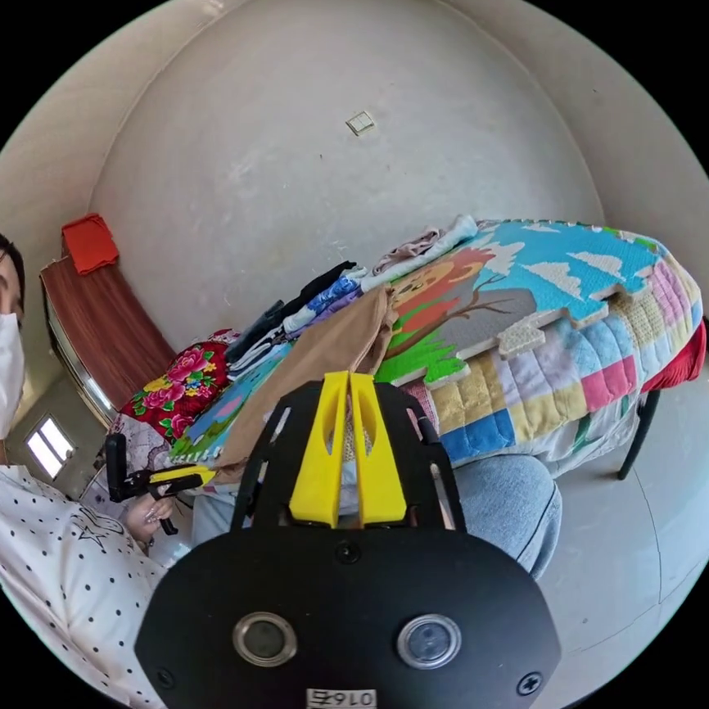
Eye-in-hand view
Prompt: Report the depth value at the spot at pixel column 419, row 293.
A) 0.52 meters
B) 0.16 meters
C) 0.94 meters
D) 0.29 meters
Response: A

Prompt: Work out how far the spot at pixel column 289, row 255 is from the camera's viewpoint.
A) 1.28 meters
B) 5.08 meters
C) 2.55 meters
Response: A

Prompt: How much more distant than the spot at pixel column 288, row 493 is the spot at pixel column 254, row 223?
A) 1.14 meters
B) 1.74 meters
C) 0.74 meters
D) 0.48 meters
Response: A

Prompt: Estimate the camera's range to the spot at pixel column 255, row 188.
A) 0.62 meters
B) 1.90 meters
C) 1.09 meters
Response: C

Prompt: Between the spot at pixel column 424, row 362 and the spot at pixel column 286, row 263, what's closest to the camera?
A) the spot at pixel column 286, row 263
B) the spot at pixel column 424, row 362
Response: B

